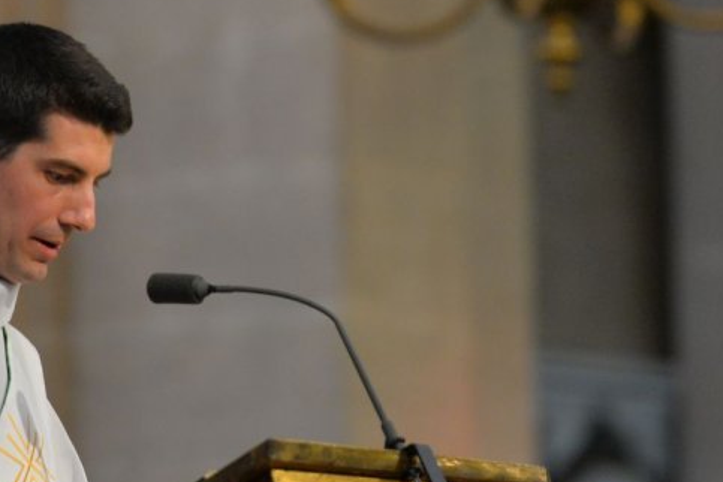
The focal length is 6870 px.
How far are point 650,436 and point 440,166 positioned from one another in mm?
6911

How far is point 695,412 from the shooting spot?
81.2 feet

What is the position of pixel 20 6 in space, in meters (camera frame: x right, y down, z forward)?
(-1.00, -0.69, 20.15)

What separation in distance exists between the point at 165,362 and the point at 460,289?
1064 millimetres

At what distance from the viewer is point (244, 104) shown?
20.0 meters

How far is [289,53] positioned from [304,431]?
4.03 ft

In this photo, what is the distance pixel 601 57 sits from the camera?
28119mm

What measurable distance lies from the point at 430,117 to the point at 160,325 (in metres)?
1.13

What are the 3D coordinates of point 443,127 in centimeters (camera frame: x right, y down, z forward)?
(25, -34, 2069)

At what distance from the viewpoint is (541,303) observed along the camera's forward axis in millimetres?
27661

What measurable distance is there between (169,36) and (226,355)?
3.28 ft

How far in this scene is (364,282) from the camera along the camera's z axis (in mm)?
19830

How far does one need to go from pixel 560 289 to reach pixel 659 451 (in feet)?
2.90

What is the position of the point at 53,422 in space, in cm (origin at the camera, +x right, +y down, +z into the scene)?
(-37, 22, 821)

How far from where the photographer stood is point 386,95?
20.2m

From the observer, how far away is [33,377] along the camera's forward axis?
8127 mm

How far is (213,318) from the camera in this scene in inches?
788

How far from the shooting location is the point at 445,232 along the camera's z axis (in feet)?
67.4
